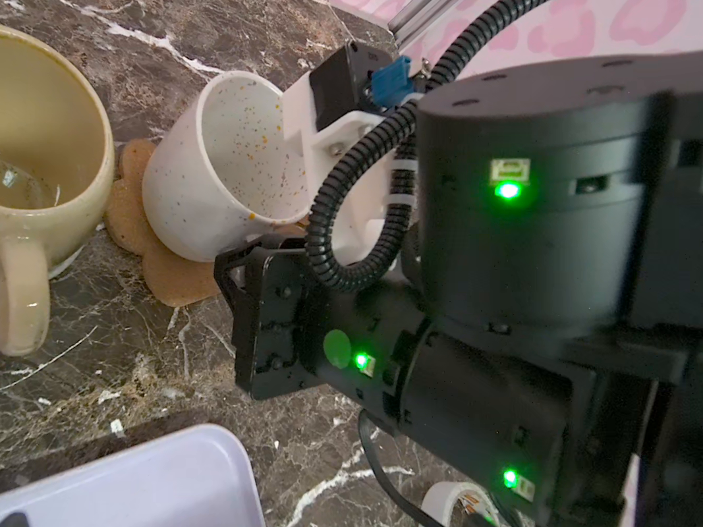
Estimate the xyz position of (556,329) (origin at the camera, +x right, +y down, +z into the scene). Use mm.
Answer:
(48, 16, 123)

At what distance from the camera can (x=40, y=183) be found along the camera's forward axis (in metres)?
0.233

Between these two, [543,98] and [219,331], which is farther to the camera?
[219,331]

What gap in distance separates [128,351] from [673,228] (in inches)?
10.22

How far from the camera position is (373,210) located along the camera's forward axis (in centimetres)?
20.6

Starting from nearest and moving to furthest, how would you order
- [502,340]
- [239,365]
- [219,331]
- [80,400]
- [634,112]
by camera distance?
[634,112] < [502,340] < [239,365] < [80,400] < [219,331]

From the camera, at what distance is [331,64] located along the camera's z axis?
201 mm

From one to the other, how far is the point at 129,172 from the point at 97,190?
118 mm

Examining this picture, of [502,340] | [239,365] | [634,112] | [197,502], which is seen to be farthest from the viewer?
[197,502]

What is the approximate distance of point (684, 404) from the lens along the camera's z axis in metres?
0.120

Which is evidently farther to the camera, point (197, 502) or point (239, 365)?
point (197, 502)

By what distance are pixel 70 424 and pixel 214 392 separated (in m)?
0.098

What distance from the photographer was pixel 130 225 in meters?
0.278

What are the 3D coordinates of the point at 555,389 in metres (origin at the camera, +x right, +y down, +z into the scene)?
(0.054, 0.033, 0.140)

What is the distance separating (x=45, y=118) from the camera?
0.673 feet

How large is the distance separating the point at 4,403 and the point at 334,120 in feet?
0.712

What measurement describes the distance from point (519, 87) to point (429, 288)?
0.171ft

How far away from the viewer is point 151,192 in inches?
10.33

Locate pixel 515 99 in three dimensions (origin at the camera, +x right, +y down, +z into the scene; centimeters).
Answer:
(3.5, -3.5, 11.5)

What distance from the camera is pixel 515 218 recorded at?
0.113 metres

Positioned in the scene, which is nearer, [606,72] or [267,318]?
[606,72]

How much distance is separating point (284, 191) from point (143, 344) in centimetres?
13.5

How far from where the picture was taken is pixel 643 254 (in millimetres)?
115
